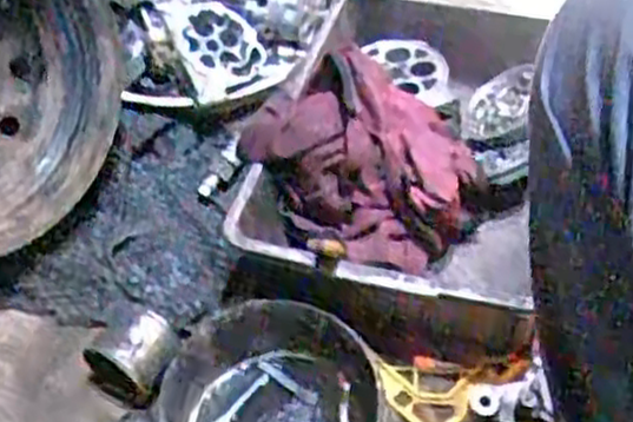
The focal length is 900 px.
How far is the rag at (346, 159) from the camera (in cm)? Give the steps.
Edges: (270, 100), (423, 273)
Physical size: about 22.3 cm
Apparent size = sqrt((423 - 270)^2 + (273 - 100)^2) = 231 px
Distance from the camera = focal length * physical size / apparent size = 900 * 22.3 / 231 = 86.9 cm
